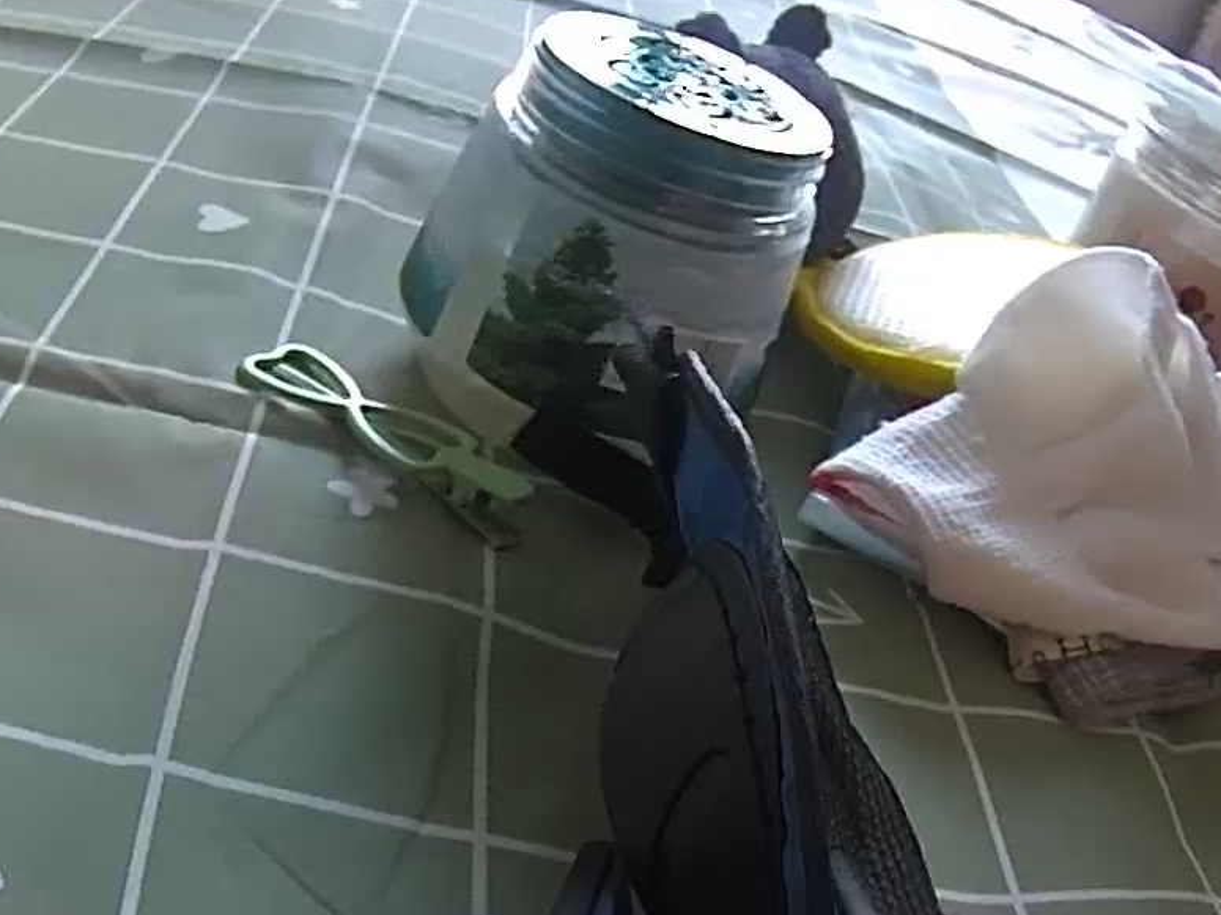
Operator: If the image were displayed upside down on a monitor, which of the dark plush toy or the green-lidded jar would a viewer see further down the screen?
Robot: The dark plush toy.
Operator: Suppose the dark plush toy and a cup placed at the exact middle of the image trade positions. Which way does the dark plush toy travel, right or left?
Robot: Left.
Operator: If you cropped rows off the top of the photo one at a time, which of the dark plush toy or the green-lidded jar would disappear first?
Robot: The dark plush toy.
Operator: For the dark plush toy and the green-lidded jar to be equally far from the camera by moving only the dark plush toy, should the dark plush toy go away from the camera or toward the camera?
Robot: Toward the camera.
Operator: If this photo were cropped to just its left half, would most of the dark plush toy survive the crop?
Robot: No.
